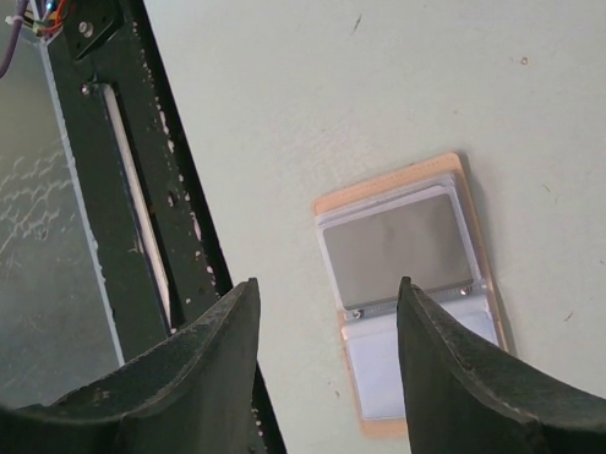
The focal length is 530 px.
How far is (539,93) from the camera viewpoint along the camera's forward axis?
0.29 m

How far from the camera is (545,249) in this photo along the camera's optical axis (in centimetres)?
28.1

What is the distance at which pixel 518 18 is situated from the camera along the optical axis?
296 millimetres

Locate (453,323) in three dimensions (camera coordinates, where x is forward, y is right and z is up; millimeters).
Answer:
(111, 32, -21)

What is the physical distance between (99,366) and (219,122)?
24.3 cm

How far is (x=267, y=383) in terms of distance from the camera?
38.0 cm

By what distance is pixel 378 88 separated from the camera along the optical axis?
1.127 feet

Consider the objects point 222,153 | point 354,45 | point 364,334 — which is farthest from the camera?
point 222,153

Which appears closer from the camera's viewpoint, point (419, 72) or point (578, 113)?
point (578, 113)

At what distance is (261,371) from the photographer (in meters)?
0.38

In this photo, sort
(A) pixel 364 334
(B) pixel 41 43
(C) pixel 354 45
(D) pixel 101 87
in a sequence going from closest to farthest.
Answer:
(A) pixel 364 334 < (C) pixel 354 45 < (D) pixel 101 87 < (B) pixel 41 43

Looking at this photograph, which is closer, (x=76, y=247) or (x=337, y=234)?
(x=337, y=234)

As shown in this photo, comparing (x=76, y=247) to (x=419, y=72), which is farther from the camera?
(x=76, y=247)

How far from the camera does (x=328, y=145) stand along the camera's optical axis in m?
0.36

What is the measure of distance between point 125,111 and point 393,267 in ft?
0.98

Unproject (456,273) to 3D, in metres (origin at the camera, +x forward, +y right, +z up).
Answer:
(0.295, 0.087, -0.026)

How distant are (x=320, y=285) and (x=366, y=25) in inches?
6.99

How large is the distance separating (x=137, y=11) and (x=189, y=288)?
0.26m

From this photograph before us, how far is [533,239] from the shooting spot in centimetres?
28.5

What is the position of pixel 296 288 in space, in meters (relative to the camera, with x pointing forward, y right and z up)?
(0.370, -0.004, -0.043)

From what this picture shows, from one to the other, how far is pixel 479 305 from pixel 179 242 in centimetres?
24.6

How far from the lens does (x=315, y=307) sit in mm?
361

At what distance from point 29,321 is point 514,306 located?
466 mm
